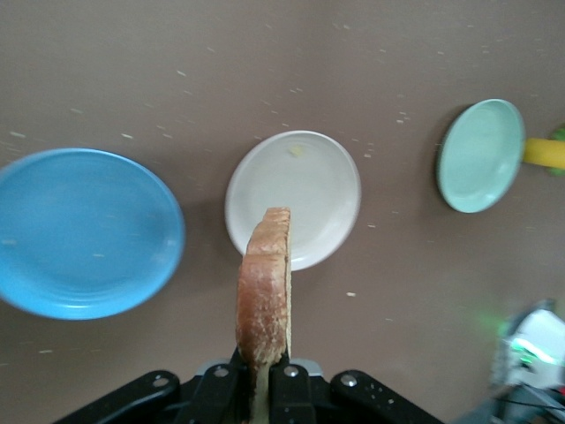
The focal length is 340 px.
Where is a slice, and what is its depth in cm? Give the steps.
Pixel: (263, 283)
Endpoints: (237, 315), (290, 315)
Span in pixels = 290 - 237 = 53 px
Physical span ~ 2.0 cm
Distance = focal length * physical span / span in pixels = 340 * 2.0 / 53 = 12.8 cm
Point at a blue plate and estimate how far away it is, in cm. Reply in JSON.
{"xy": [93, 225], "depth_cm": 38.6}
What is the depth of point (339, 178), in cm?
50.0
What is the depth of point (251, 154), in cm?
42.8
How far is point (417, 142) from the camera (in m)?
0.551
